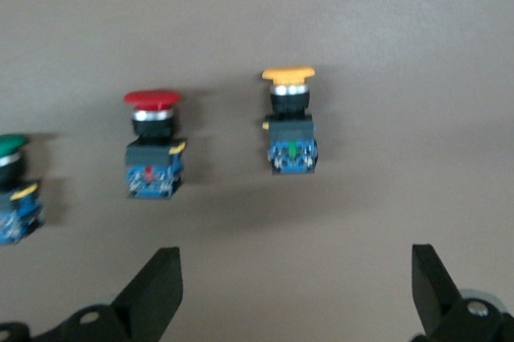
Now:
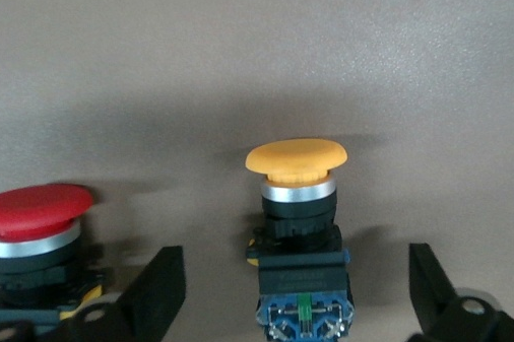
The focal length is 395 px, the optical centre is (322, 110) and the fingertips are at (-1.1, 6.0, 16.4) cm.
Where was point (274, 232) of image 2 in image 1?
[276, 110]
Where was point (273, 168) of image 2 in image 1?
[276, 76]
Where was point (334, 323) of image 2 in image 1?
[307, 158]
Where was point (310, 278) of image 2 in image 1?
[295, 134]
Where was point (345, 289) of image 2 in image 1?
[312, 140]
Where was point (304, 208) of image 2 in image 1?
[292, 98]
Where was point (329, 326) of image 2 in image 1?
[304, 160]
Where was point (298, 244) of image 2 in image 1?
[288, 115]
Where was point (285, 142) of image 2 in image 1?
[282, 66]
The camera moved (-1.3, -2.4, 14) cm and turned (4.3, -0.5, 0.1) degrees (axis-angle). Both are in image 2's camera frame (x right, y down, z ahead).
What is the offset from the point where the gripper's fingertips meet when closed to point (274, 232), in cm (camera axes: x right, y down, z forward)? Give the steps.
In image 1: (276, 110)
Lens distortion: small
With the camera's turn undone = (276, 110) rotated by (-4.3, 0.5, -0.1) degrees = (279, 140)
Shift in y = 140 - 232 = -92 px
Pixels from centre = 140 - 110 = 30 px
Depth = (focal length × move down - pixels from centre × move ahead) / shift = (395 × (-2.4) - 30 × 14) / (-92) = (-948 - 420) / (-92) = -1368 / (-92) = 14.9 cm
Right of the camera = (x - centre x) × depth / focal length = (274 - 322) × 14.9 / 395 = -1.8 cm
Down from the camera = (y - centre y) × depth / focal length = (232 - 110) × 14.9 / 395 = 4.6 cm
From the fingertips = (right, down, depth) - fingertips = (-1.8, 4.6, 14.9) - (-1.1, 6.0, 16.4) = (-0.7, -1.4, -1.5) cm
Would closing now pinch that exact spot? maybe
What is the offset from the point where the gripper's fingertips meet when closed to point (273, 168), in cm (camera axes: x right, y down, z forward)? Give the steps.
In image 1: (276, 76)
Lens distortion: small
With the camera's turn undone = (276, 76) rotated by (-4.3, 0.5, -0.1) degrees = (280, 106)
Shift in y = 106 - 168 = -62 px
Pixels from centre = 106 - 110 = -4 px
Depth = (focal length × move down - pixels from centre × move ahead) / shift = (395 × (-2.4) - (-4) × 14) / (-62) = (-948 - (-56)) / (-62) = -892 / (-62) = 14.4 cm
Right of the camera = (x - centre x) × depth / focal length = (273 - 322) × 14.4 / 395 = -1.8 cm
Down from the camera = (y - centre y) × depth / focal length = (168 - 110) × 14.4 / 395 = 2.1 cm
From the fingertips = (right, down, depth) - fingertips = (-1.8, 2.1, 14.4) - (-1.1, 6.0, 16.4) = (-0.7, -3.9, -2.0) cm
Would closing now pinch that exact spot? no
